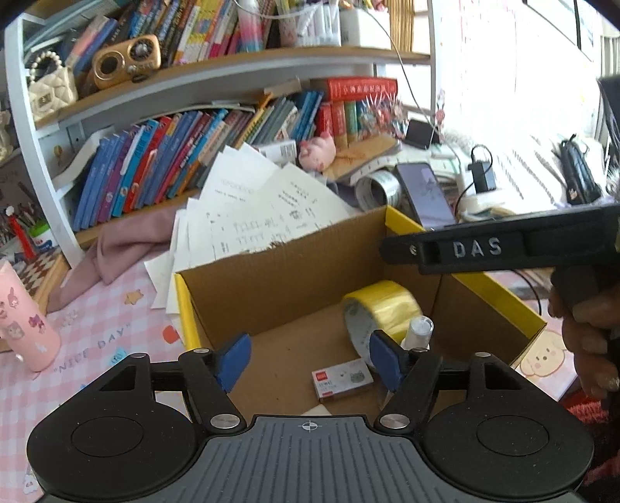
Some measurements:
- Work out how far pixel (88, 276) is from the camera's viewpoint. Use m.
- approximately 0.434 metres
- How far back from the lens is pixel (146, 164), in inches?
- approximately 20.9 inches
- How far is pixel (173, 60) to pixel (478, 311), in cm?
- approximately 66.8 centimetres
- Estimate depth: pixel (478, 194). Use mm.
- approximately 484 millimetres
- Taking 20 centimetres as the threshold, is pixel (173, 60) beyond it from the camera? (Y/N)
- Y
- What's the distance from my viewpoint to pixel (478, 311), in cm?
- approximately 23.0 centimetres
